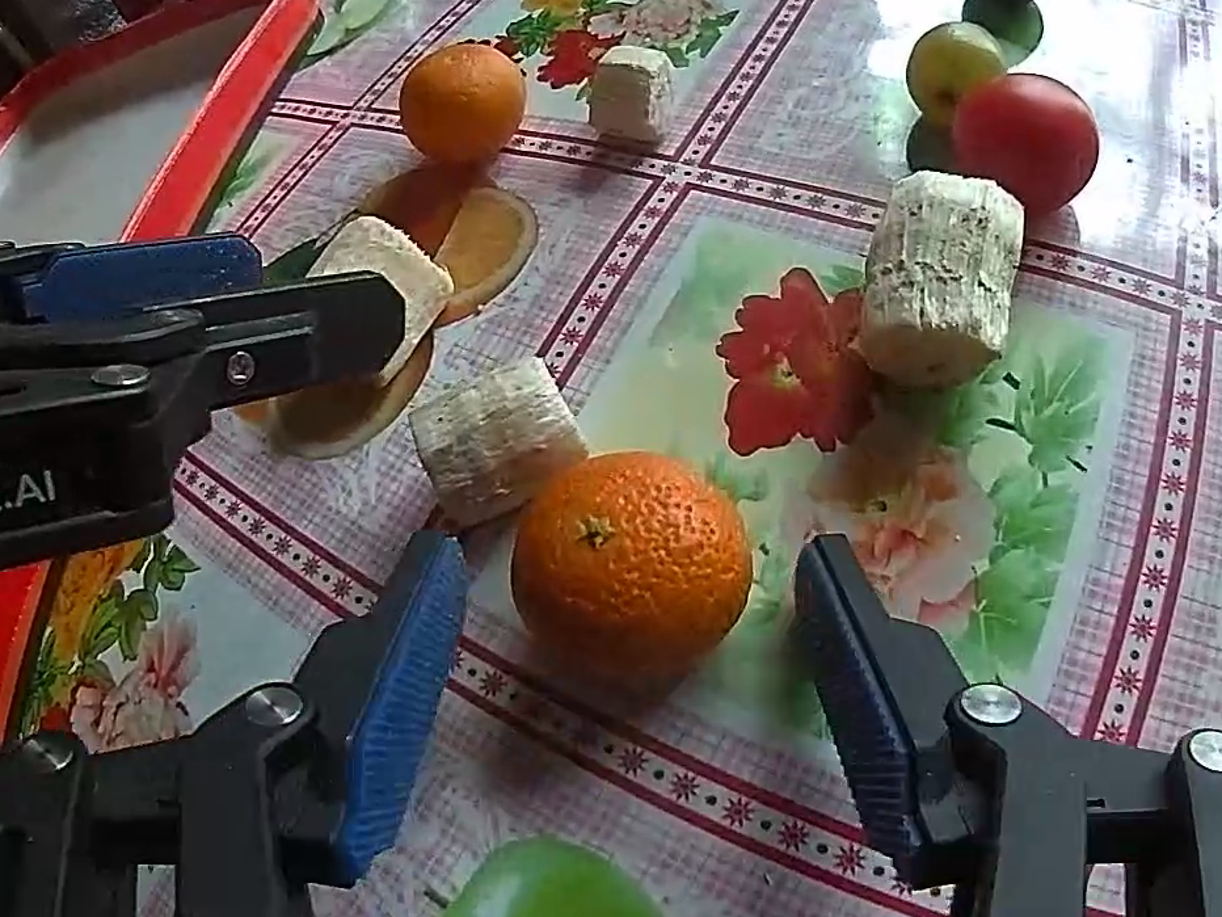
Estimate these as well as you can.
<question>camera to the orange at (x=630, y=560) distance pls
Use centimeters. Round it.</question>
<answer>Depth: 11 centimeters.</answer>
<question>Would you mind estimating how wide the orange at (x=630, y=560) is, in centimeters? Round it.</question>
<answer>Close to 3 centimeters.</answer>
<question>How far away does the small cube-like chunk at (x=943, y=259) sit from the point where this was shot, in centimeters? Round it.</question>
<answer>13 centimeters, roughly.</answer>
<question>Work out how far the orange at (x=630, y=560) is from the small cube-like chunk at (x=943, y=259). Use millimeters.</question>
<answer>I'd say 74 millimeters.</answer>
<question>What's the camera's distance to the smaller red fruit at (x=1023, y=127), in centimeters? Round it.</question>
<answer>About 15 centimeters.</answer>
